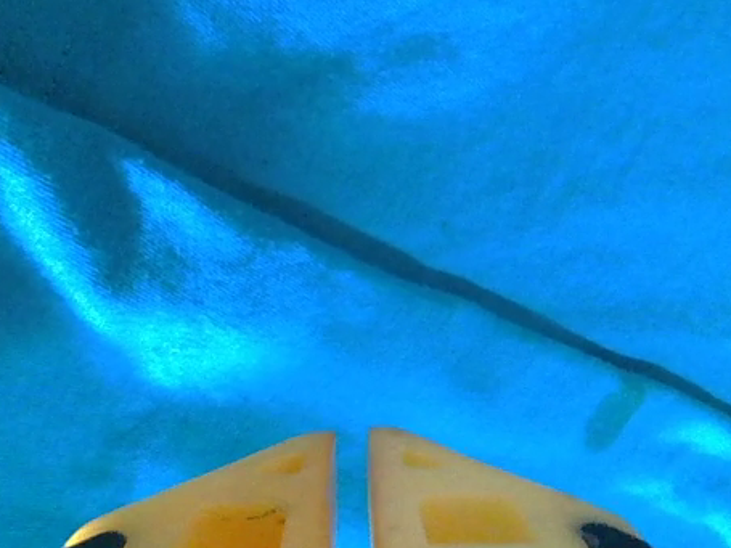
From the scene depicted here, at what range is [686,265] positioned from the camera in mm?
177

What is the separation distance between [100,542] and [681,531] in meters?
0.23

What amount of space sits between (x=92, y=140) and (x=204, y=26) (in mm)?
25

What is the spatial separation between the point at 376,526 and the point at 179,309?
0.06m

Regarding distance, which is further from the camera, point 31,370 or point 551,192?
point 551,192

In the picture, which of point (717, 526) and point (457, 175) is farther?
point (717, 526)

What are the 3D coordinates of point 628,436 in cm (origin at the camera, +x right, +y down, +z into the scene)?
(7.6, 4.7, 18.7)

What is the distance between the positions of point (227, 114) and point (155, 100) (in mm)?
12

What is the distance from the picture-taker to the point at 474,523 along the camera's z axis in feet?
0.25

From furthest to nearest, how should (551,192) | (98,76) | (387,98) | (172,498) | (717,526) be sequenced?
(717,526)
(551,192)
(387,98)
(98,76)
(172,498)

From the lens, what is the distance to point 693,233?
0.569 feet

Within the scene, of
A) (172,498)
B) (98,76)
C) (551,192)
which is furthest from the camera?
(551,192)

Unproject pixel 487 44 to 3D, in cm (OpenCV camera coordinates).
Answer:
(2.4, -4.5, 12.1)

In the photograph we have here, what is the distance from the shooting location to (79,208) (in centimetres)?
9.4

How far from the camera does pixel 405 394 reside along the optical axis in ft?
0.47

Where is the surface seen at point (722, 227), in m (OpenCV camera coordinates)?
(0.100, -0.013, 0.178)

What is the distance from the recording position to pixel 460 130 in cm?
12.6

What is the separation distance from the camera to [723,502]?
0.24 meters

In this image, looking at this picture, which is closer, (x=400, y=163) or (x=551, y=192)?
(x=400, y=163)

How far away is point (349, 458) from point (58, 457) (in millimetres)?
60

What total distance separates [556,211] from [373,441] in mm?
83

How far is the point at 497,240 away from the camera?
14.3cm

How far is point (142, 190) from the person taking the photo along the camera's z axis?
9.9 cm
